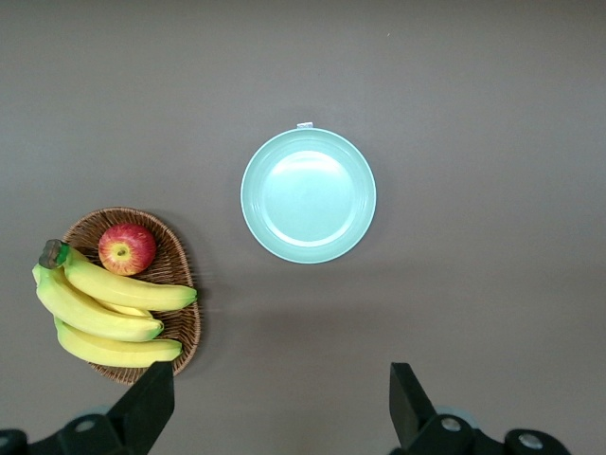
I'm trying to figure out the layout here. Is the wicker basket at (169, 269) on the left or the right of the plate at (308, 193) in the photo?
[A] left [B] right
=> [A]
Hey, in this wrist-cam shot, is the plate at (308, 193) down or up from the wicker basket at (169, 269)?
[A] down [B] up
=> [B]
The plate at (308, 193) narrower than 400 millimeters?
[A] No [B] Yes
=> [B]
